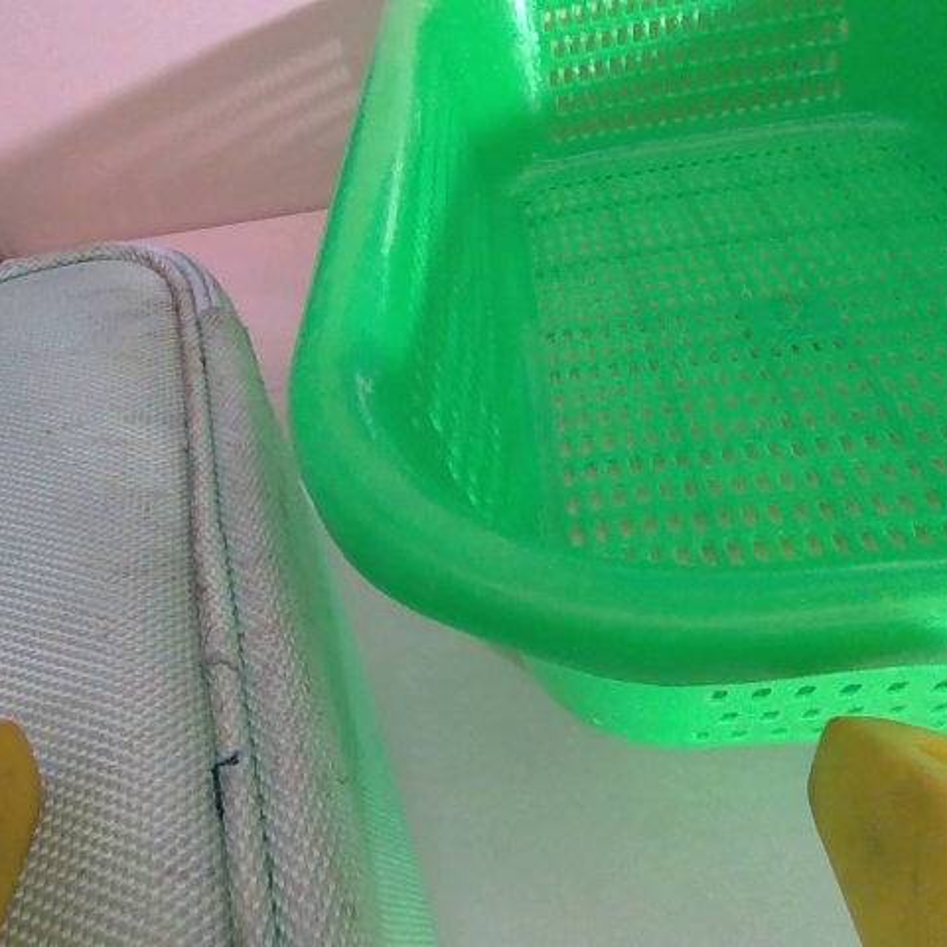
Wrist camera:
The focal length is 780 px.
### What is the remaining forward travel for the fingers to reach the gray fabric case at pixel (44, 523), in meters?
0.046 meters

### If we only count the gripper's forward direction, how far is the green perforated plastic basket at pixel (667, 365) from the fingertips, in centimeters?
18.3 centimeters

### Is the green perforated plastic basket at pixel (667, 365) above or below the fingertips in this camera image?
Above

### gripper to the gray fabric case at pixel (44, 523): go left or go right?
Left

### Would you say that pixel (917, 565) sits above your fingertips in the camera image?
Yes

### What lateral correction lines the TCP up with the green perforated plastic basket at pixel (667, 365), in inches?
3.3 inches to the right

